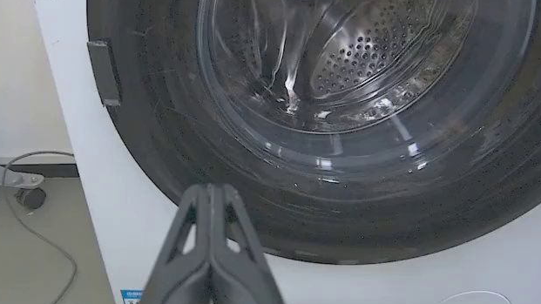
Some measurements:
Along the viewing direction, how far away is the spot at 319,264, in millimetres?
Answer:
approx. 503mm
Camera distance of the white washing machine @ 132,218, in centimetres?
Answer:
approx. 51.2cm
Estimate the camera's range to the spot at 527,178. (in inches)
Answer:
approx. 17.7in
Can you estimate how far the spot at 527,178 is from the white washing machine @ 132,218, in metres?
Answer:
approx. 0.435m
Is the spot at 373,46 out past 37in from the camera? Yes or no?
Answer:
no
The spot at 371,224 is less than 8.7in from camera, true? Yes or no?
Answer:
no
